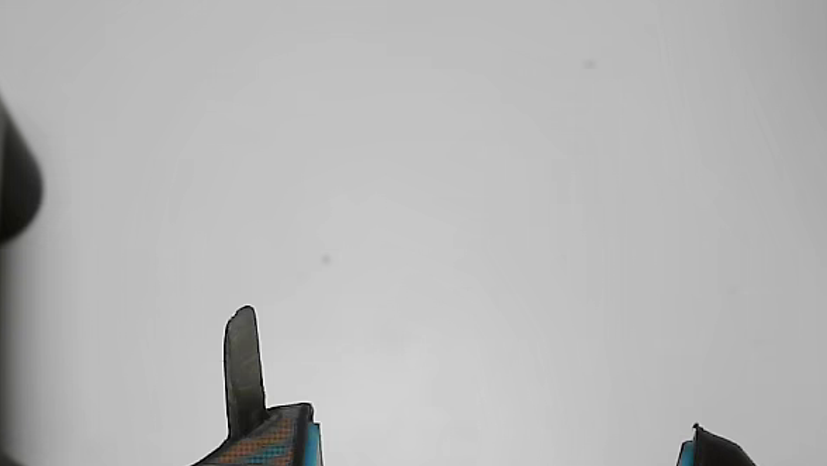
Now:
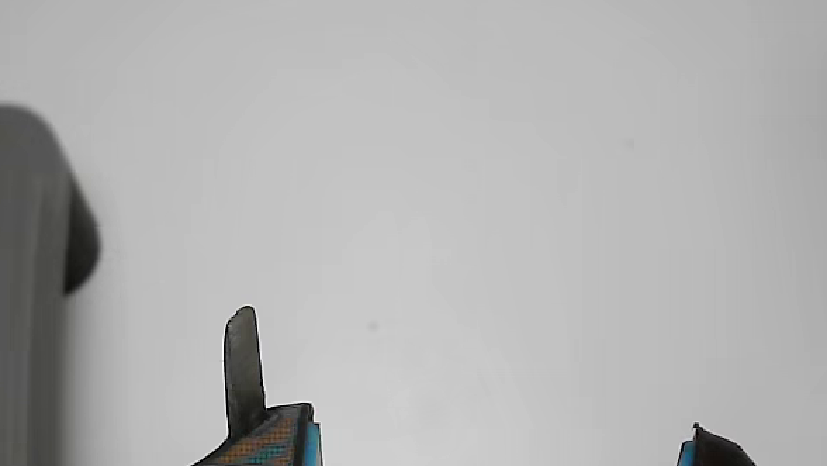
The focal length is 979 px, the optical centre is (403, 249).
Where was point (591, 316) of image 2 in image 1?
[550, 221]
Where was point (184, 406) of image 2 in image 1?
[129, 341]
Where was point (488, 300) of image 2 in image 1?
[440, 211]
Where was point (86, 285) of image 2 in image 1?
[25, 232]
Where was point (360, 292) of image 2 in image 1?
[305, 211]
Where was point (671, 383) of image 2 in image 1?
[642, 287]
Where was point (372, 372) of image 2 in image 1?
[320, 292]
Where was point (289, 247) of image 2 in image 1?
[230, 172]
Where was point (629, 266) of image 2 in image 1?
[588, 169]
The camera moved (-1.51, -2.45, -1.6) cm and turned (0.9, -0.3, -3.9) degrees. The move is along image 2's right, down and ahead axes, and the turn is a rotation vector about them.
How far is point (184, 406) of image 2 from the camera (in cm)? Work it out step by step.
In image 1: (129, 341)
Lens distortion: too large to triangulate
Depth ≈ 31.8 cm
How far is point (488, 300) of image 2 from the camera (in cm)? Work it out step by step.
In image 1: (440, 211)
Lens distortion: small
With the camera's turn undone = (440, 211) rotated by (-0.9, 0.3, 3.9) degrees = (447, 229)
Parallax in y = 229 - 300 = -71 px
Pixels from centre = 229 - 249 = -20 px
Depth = (focal length * move down - pixels from centre * move ahead) / parallax = (979 * (-2.45) - (-20) * (-1.6)) / (-71) = (-2398.55 - 32) / (-71) = -2430.55 / (-71) = 34.2 cm
